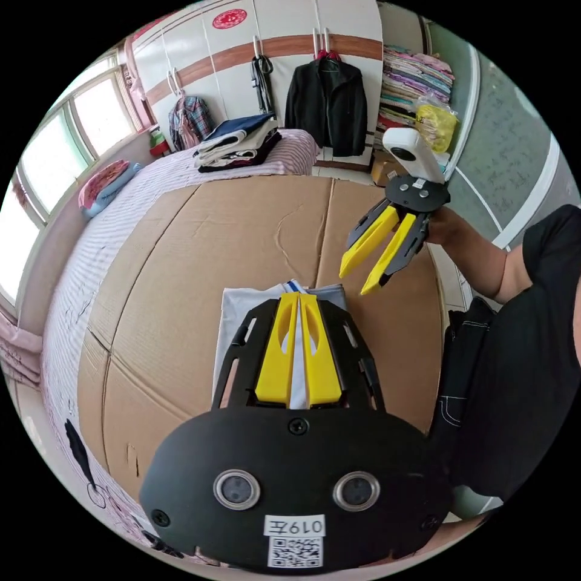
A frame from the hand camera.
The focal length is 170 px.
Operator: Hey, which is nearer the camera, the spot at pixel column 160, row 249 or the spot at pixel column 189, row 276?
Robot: the spot at pixel column 189, row 276
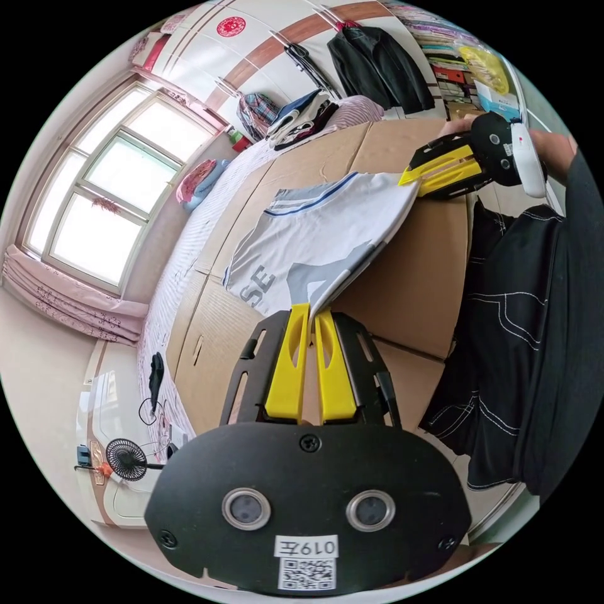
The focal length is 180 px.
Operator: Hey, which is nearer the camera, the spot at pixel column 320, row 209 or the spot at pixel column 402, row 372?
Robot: the spot at pixel column 402, row 372
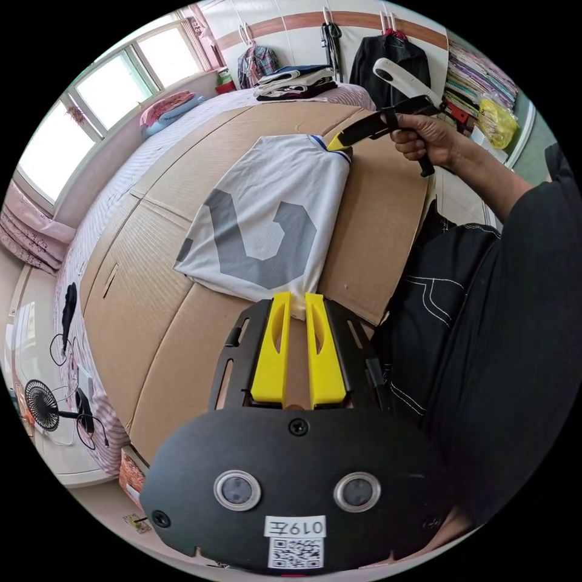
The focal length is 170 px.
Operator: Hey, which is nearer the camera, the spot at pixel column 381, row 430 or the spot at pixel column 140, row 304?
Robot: the spot at pixel column 381, row 430
